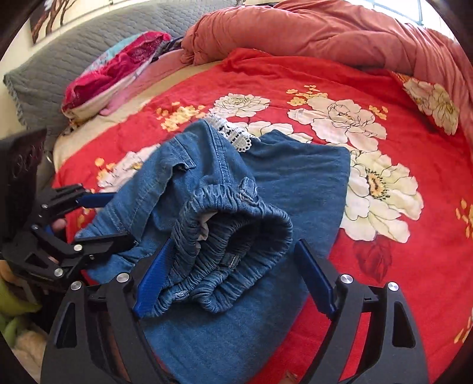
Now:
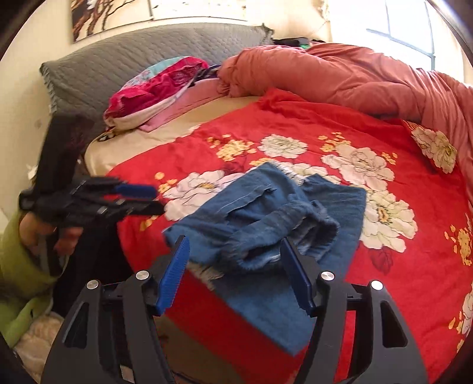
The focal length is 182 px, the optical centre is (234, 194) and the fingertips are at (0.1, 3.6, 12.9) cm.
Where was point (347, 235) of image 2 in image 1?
[319, 223]
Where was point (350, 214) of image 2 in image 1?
[324, 188]
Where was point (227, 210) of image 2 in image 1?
[132, 202]
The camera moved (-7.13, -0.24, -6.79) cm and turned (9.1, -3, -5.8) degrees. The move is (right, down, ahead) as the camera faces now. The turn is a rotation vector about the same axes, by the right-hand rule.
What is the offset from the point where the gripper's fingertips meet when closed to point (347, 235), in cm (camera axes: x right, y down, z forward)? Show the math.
Match in image 1: (319, 223)
Lens distortion: too large to triangulate
Estimated depth ≈ 18.1 cm
Right of the camera ≈ 13.4 cm
Down from the camera ≈ 4.8 cm
Offset = (right, down, depth) - fingertips = (13.4, 4.8, 18.1) - (0.1, 3.6, 12.9) = (13.3, 1.2, 5.2) cm
Between the fingers? no
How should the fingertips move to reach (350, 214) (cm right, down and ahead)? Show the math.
Match in image 1: (324, 188)
Lens distortion: too large to triangulate
Estimated depth ≈ 20.2 cm
Right of the camera ≈ 15.1 cm
Down from the camera ≈ 2.6 cm
Offset = (right, down, depth) - fingertips = (15.1, 2.6, 20.2) - (0.1, 3.6, 12.9) = (15.0, -1.0, 7.3) cm
Between the fingers? no
